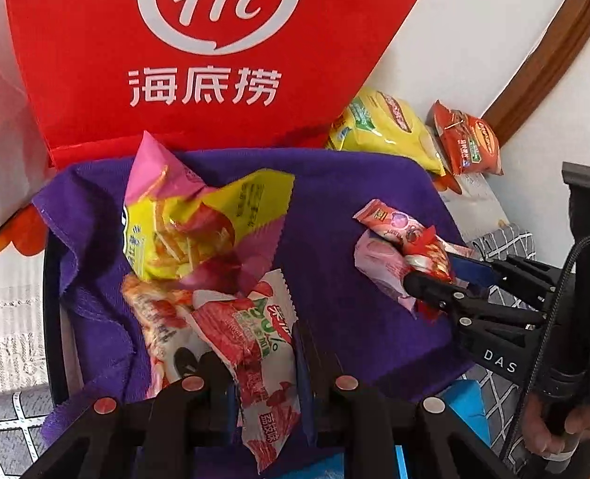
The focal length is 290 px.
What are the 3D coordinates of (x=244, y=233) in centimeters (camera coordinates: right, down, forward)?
(-2.4, -0.3, 13.8)

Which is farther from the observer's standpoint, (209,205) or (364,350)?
(364,350)

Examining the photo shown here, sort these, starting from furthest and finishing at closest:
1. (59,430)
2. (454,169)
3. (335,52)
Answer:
(454,169) → (335,52) → (59,430)

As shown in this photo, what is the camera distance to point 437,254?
203mm

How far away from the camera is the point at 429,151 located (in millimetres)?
327

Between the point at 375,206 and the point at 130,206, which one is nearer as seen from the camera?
the point at 130,206

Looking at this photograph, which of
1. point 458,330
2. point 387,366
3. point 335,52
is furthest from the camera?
point 387,366

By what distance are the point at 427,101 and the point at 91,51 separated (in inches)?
18.10

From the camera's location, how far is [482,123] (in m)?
0.426

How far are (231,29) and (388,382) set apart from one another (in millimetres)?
249

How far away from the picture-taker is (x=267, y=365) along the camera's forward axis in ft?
0.300

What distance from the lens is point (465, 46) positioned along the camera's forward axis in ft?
1.002

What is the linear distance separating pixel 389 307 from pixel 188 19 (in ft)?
0.785

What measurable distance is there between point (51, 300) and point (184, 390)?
11.6cm

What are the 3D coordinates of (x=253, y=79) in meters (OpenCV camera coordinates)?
(-0.024, -0.101, 0.161)

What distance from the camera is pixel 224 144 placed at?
20.3 centimetres

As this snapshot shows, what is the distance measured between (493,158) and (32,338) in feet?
2.141

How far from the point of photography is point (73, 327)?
130 mm

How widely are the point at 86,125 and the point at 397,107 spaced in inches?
12.98

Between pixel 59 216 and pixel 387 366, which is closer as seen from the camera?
pixel 59 216

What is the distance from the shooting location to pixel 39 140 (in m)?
0.150

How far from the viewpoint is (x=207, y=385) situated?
0.236 ft

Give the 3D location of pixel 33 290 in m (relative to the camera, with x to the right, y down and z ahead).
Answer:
(-0.179, 0.033, 0.136)
